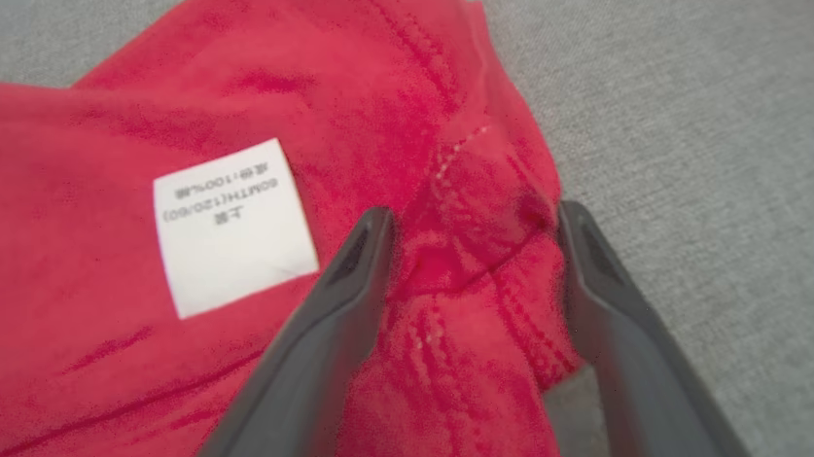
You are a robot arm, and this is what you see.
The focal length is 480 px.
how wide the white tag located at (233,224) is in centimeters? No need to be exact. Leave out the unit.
3
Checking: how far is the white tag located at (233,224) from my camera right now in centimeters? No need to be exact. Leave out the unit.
10
